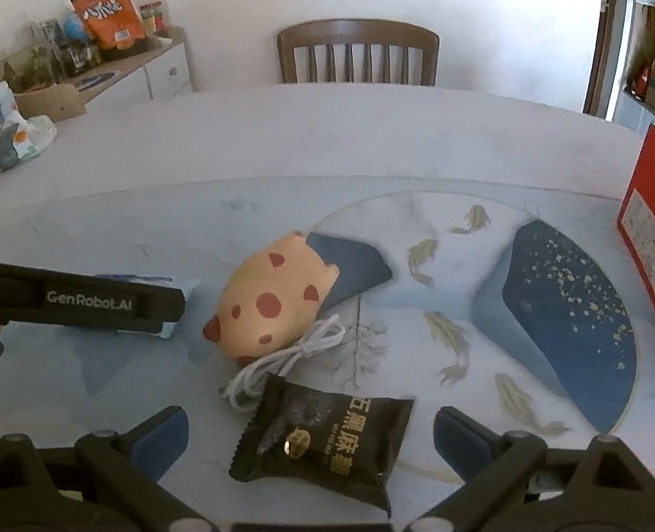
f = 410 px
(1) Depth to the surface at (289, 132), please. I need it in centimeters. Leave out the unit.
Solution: 45.3
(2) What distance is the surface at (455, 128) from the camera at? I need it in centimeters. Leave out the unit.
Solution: 46.1
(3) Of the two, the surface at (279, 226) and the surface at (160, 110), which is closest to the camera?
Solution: surface at (279, 226)
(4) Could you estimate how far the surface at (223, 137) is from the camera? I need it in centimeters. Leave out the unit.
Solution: 45.5
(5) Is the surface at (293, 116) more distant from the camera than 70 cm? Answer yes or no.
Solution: No
